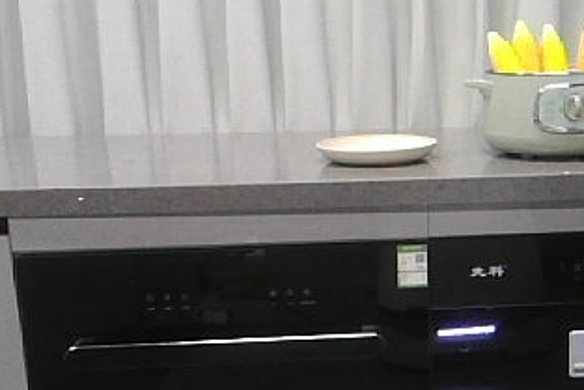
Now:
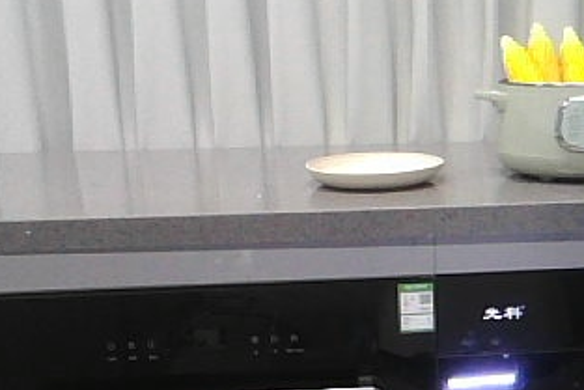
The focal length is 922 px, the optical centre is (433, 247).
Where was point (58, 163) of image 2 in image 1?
[93, 144]
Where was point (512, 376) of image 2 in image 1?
[493, 326]
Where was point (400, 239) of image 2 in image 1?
[398, 206]
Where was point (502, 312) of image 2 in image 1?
[486, 270]
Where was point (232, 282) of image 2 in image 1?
[253, 243]
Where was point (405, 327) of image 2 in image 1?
[402, 283]
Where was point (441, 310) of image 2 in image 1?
[433, 268]
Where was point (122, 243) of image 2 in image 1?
[160, 208]
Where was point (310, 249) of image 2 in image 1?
[321, 214]
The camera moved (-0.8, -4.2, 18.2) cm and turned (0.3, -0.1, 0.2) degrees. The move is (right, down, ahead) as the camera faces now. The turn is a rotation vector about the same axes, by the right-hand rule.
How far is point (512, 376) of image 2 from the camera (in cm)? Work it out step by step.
Match in image 1: (493, 326)
Lens distortion: small
Corrected for the turn = (493, 326) rotated by (-0.3, 0.1, -0.2) degrees = (495, 331)
Parallax in y = 331 - 376 = -45 px
Pixels from centre = 331 - 247 = 84 px
Depth = (focal length * move down - pixels from centre * move ahead) / parallax = (922 * (-4.2) - 84 * 18.2) / (-45) = (-3872.4 - 1528.8) / (-45) = -5401.2 / (-45) = 120.0 cm
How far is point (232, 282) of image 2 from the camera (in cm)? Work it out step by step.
Match in image 1: (253, 243)
Lens distortion: small
Corrected for the turn = (253, 243) rotated by (-0.3, 0.1, -0.2) degrees = (255, 248)
Parallax in y = 248 - 282 = -34 px
Pixels from centre = 248 - 247 = 1 px
Depth = (focal length * move down - pixels from centre * move ahead) / parallax = (922 * (-4.2) - 1 * 18.2) / (-34) = (-3872.4 - 18.2) / (-34) = -3890.6 / (-34) = 114.4 cm
